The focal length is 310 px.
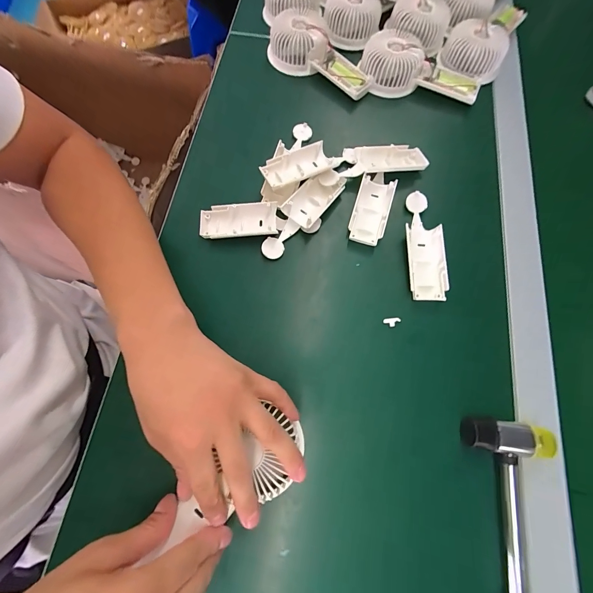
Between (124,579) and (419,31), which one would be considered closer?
(124,579)

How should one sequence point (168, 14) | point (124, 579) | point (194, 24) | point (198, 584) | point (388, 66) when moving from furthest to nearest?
point (168, 14)
point (194, 24)
point (388, 66)
point (198, 584)
point (124, 579)

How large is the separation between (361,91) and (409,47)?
0.250ft

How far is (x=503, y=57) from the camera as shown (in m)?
0.412

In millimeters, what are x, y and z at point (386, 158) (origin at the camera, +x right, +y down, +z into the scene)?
(108, -165, 374)

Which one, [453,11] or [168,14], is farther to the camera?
[168,14]

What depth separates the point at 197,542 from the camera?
0.714 feet

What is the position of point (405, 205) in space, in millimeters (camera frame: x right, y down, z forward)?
(129, -107, 370)

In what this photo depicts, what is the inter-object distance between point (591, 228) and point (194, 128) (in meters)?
0.860

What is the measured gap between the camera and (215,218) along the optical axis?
14.22 inches

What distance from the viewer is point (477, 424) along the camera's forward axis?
276mm

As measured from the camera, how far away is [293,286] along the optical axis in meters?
0.359

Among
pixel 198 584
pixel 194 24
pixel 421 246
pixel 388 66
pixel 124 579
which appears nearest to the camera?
pixel 124 579

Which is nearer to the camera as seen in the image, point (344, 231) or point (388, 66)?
point (344, 231)

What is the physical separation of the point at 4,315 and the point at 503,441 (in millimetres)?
431

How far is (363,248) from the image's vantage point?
35.8cm

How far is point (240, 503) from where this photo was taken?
22.2 centimetres

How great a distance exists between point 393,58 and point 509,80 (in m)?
0.176

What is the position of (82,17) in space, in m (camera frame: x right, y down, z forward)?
(-0.895, -1.167, 1.311)

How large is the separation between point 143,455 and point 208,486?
14.4 cm

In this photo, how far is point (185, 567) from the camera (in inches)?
8.09

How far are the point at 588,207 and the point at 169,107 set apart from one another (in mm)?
910

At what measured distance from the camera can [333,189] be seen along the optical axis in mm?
374
